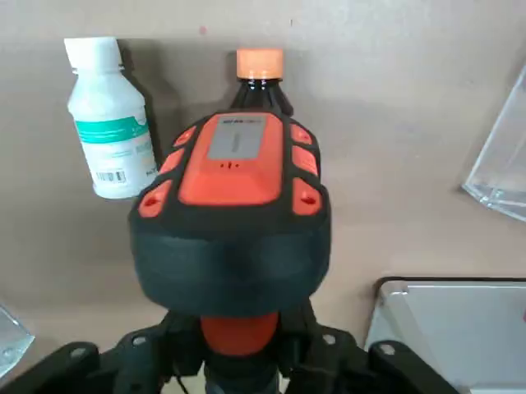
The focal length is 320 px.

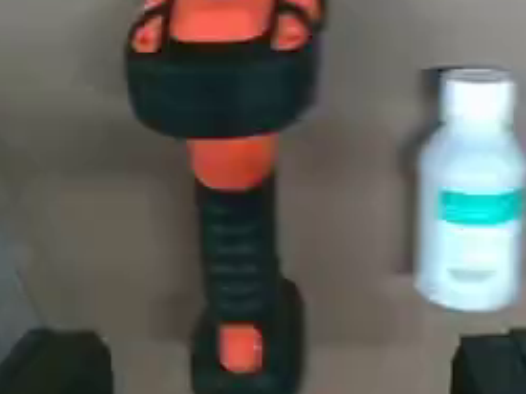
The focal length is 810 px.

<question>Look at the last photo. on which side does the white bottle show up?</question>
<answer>right</answer>
